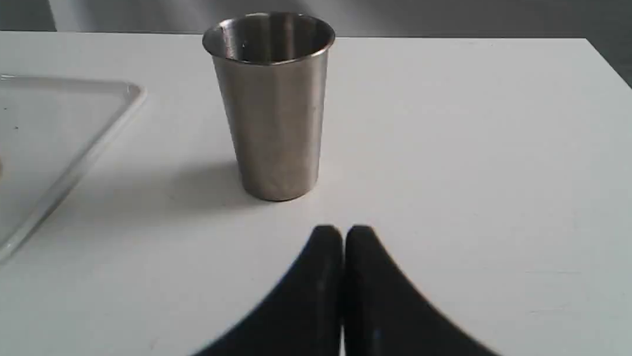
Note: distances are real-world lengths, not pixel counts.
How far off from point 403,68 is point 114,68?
1.066ft

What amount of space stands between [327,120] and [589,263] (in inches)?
10.18

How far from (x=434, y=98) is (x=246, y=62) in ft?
0.920

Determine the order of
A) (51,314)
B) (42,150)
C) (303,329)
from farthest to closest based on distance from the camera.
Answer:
(42,150) → (51,314) → (303,329)

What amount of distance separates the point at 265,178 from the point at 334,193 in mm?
58

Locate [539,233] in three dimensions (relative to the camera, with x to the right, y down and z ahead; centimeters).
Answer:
(16.5, 4.1, 38.4)

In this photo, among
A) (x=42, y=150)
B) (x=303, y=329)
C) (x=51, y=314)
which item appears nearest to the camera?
(x=303, y=329)

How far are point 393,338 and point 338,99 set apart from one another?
48.2 centimetres

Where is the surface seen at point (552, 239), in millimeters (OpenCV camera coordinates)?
(173, 45, 379)

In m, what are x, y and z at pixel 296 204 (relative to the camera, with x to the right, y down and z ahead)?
(-0.015, 0.020, 0.406)

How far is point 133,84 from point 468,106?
35.0cm

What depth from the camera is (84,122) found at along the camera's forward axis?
0.490m

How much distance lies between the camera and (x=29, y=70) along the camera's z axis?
0.571 meters

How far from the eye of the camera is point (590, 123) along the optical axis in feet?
1.687

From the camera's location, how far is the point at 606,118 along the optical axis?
524 mm

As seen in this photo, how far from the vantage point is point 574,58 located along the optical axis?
64.7 cm

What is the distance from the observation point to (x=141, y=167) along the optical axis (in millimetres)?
440

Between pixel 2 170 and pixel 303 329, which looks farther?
pixel 2 170

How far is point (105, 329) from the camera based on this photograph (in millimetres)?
313

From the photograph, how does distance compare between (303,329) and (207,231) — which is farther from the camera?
(207,231)

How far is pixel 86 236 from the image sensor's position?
37.4 cm

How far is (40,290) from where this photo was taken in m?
0.335

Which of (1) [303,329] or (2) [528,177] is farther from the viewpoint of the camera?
(2) [528,177]
